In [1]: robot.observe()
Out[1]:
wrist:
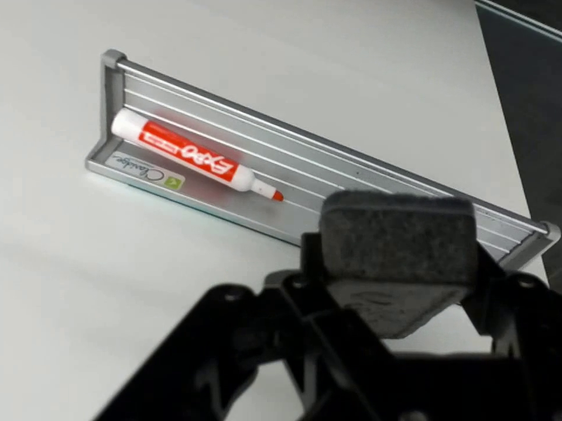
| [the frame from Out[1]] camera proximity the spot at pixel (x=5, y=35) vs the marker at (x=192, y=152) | marker at (x=192, y=152) |
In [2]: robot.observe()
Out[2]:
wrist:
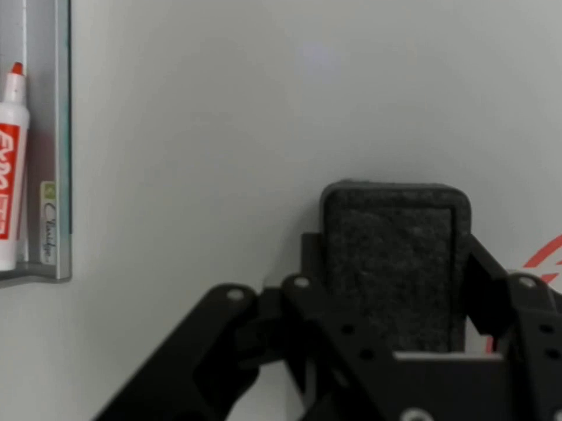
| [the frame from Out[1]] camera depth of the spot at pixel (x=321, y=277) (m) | 0.135 |
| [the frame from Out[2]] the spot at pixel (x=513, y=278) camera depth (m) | 0.121 |
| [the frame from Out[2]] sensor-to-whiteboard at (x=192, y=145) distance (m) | 0.233 |
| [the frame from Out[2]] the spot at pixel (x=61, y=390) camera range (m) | 0.274 |
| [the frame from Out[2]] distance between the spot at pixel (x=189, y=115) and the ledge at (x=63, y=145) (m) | 0.081 |
